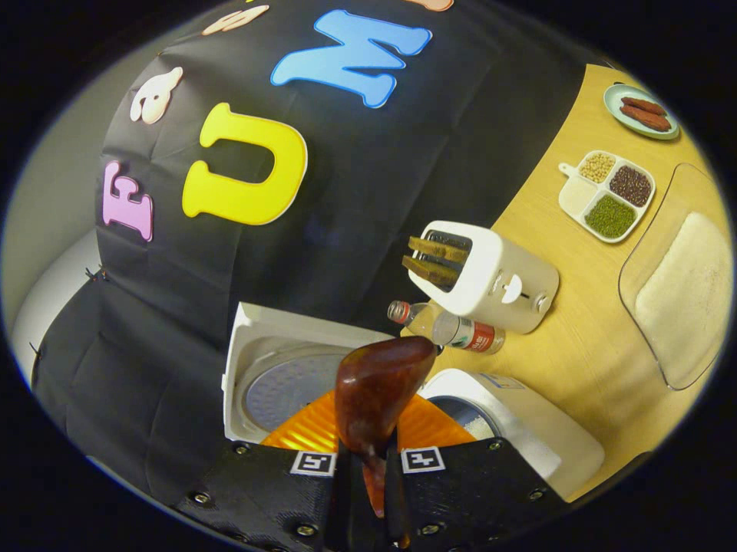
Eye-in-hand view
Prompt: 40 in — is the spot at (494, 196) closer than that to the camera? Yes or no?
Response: Yes

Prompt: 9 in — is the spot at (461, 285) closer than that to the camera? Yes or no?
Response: No

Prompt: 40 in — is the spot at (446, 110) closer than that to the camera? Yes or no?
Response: Yes

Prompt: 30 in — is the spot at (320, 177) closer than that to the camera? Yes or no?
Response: Yes

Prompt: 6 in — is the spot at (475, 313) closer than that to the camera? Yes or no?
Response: No

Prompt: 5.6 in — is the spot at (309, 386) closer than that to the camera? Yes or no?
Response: No

